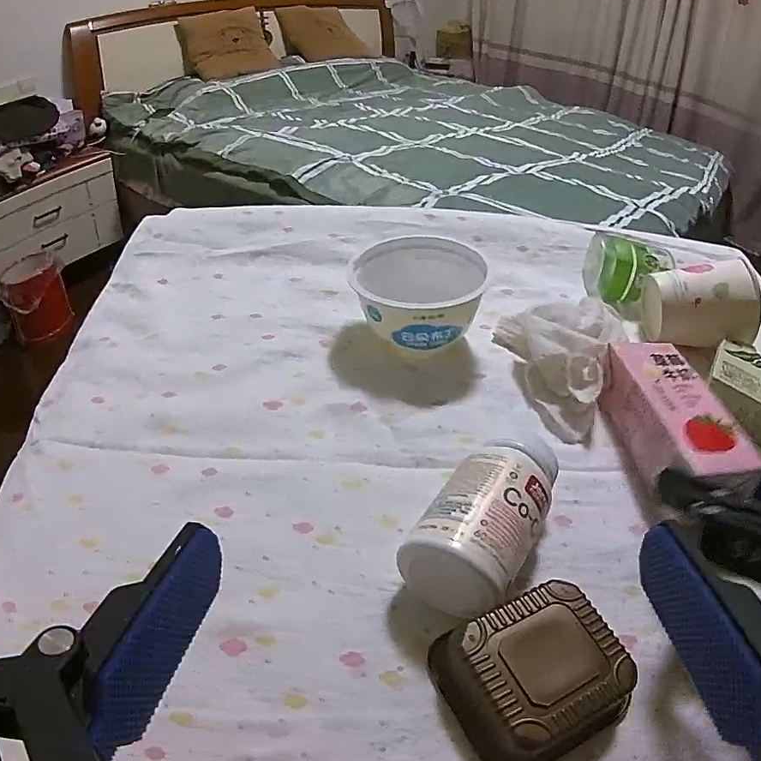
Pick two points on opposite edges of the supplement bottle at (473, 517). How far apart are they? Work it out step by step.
Real size: about 4.6 cm
Edge pixels: (436, 496), (533, 552)
Size in the image = sqrt((533 - 436)^2 + (552 - 496)^2) = 112 px
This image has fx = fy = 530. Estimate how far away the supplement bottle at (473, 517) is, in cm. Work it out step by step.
Depth = focal length * real size / size in the image = 530 * 4.6 / 112 = 21.8 cm
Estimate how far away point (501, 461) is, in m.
0.223
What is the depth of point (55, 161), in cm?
143.0
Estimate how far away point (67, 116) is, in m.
1.462
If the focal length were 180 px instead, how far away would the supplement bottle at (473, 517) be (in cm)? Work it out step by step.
Depth = focal length * real size / size in the image = 180 * 4.6 / 112 = 7.4 cm
